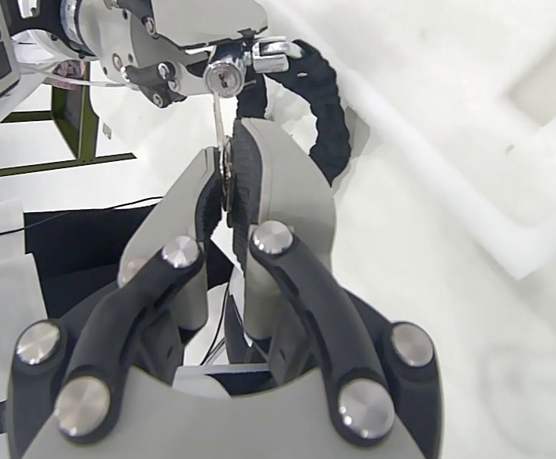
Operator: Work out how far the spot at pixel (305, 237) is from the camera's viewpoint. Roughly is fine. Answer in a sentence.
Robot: Its depth is about 10 centimetres.
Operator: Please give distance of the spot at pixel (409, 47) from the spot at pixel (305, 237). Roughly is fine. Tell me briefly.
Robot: Roughly 16 centimetres.
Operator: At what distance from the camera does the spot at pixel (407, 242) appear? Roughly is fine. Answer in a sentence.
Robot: The spot at pixel (407, 242) sits about 28 centimetres away.
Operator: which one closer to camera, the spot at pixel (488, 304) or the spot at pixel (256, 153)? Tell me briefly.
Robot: the spot at pixel (256, 153)
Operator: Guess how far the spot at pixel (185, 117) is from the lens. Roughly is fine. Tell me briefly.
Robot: Looks like 42 centimetres.
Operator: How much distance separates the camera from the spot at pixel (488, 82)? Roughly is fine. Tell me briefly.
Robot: Roughly 18 centimetres from the viewpoint.
